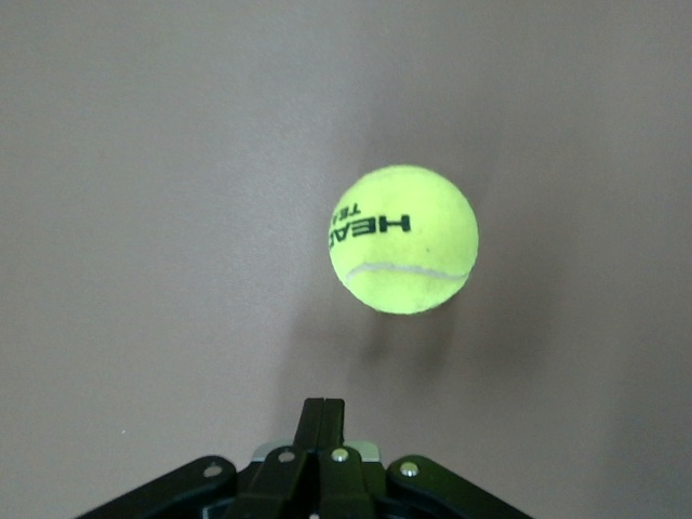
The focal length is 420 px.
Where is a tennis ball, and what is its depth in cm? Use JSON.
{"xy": [404, 227], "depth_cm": 16.1}
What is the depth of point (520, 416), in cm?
22.6
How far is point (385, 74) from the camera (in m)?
0.213
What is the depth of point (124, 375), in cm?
23.2
